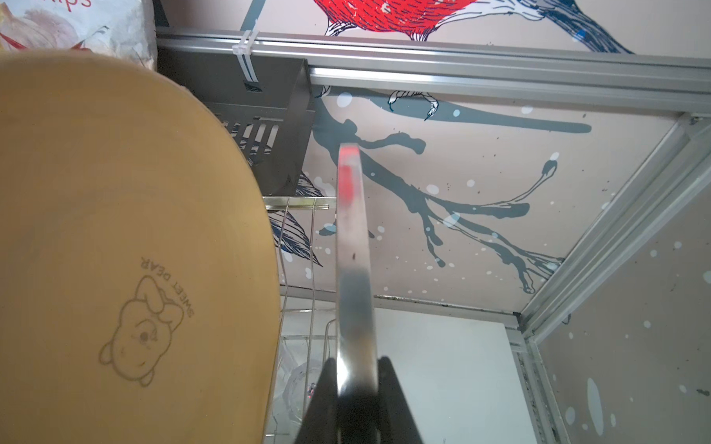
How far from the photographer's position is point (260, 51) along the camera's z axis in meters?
0.243

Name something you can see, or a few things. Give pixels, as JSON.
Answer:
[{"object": "rack handle", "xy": [351, 253]}]

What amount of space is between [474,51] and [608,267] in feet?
1.143

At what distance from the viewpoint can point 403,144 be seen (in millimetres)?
349

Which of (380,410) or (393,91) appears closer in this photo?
(380,410)

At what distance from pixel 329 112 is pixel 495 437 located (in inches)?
19.44

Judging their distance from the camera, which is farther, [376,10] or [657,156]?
[657,156]

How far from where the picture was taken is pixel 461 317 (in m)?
0.528

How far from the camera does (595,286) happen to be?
1.303 feet

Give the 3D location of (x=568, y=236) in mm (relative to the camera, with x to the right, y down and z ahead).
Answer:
(326, 21, 398)

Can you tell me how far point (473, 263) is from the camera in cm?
47.2

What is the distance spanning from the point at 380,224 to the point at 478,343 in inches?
10.77

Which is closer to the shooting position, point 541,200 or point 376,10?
point 376,10

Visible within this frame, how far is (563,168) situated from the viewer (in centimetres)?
33.0

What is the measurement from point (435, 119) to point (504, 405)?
423mm

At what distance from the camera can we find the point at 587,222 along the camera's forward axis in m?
0.377

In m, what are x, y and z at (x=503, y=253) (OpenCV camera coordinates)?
(0.252, 0.050, 0.445)

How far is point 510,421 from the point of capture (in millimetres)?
402
